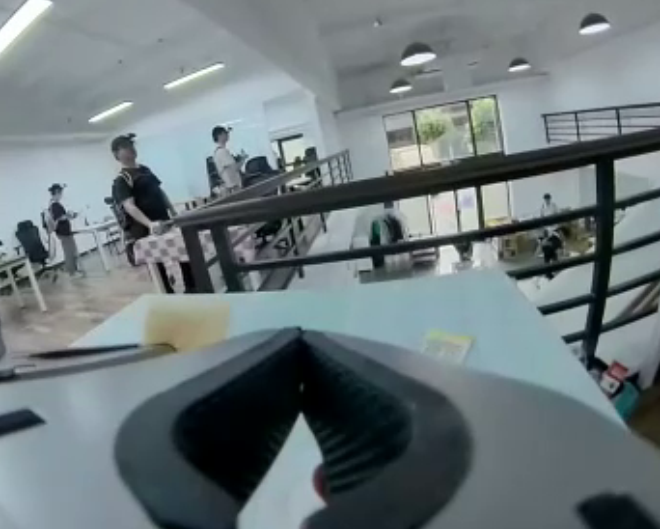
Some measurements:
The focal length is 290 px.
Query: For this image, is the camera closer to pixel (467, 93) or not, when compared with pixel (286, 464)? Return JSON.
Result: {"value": false}
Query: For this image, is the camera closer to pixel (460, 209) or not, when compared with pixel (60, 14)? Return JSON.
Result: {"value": false}
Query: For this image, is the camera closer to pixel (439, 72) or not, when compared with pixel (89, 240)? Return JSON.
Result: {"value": false}
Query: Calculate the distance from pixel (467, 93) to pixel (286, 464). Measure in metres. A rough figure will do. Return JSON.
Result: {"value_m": 6.6}
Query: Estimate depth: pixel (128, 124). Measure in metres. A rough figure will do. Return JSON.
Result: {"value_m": 4.5}
